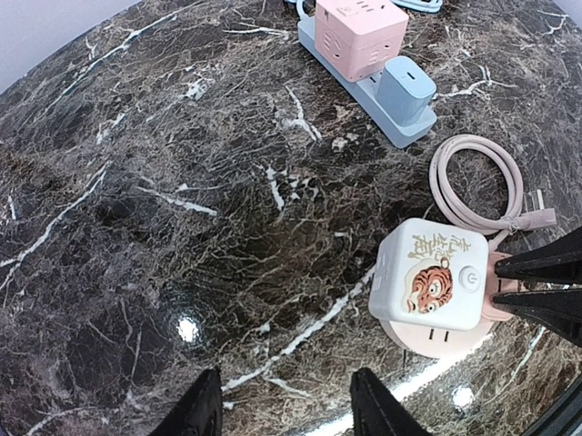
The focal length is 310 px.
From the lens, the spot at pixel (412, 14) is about thirty-two centimetres away.
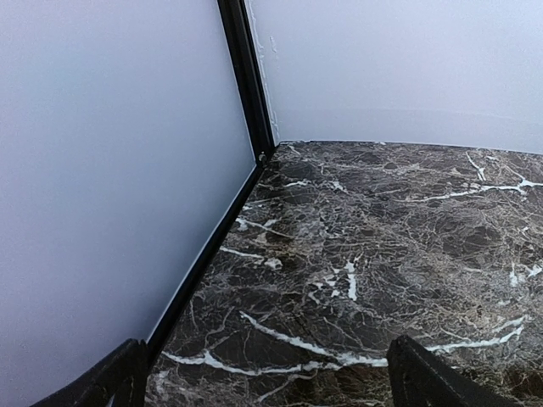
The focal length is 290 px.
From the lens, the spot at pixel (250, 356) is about nineteen centimetres away.
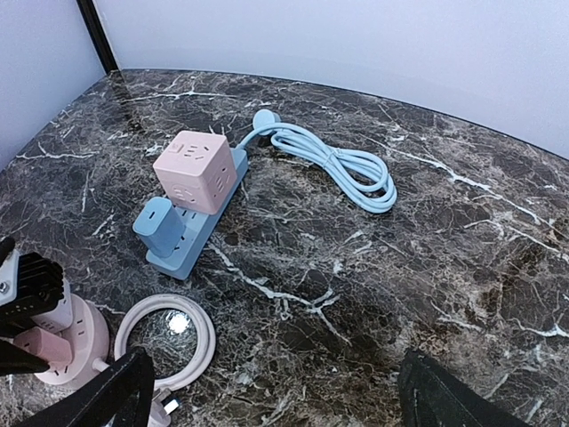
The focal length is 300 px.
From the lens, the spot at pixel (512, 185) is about thirty-three centimetres away.
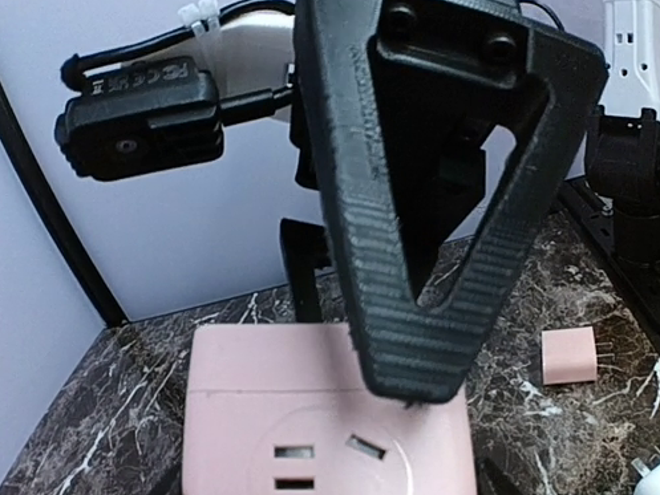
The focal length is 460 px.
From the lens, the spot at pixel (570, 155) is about eight centimetres away.
